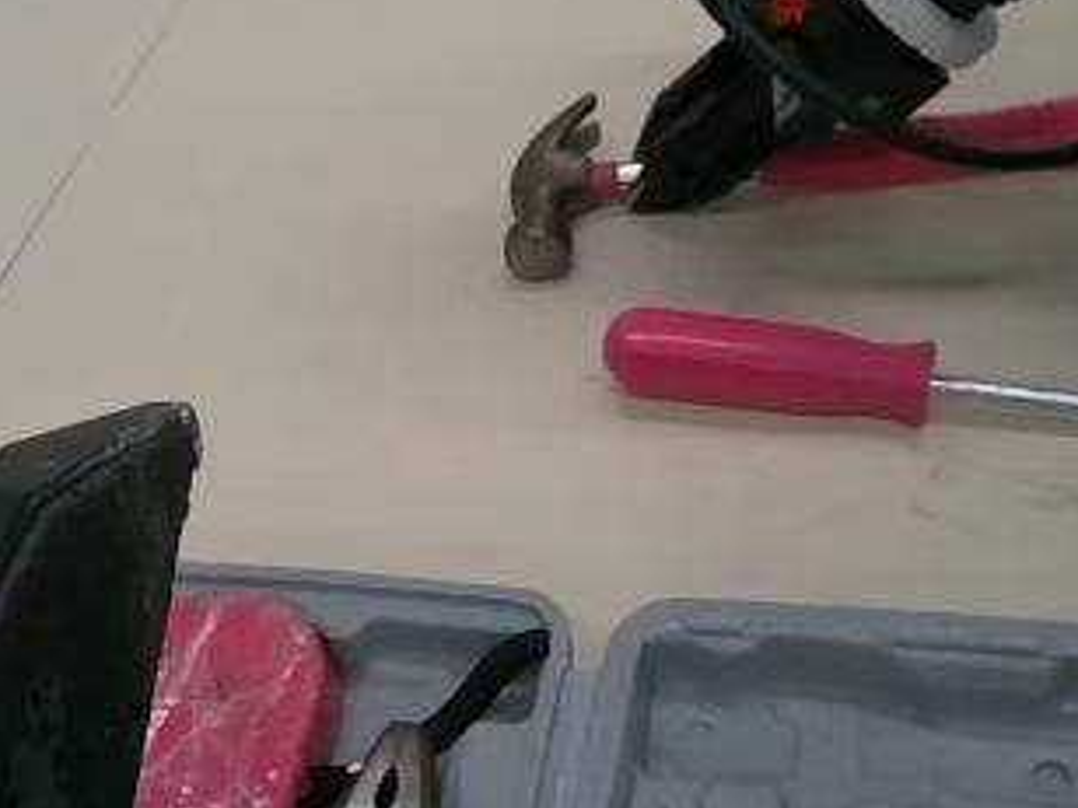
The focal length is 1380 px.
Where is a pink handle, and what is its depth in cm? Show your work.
Location: (666, 355)
Edge pixels: (603, 345), (929, 386)
Apparent size = √((929 − 603)² + (386 − 345)²) = 329 px
Real size ≈ 8.3 cm
Depth = focal length × real size ÷ apparent size = 1380 × 8.3 ÷ 329 = 34.8 cm
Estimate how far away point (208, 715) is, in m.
0.301
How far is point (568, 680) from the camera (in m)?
0.291
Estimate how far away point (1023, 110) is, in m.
0.402
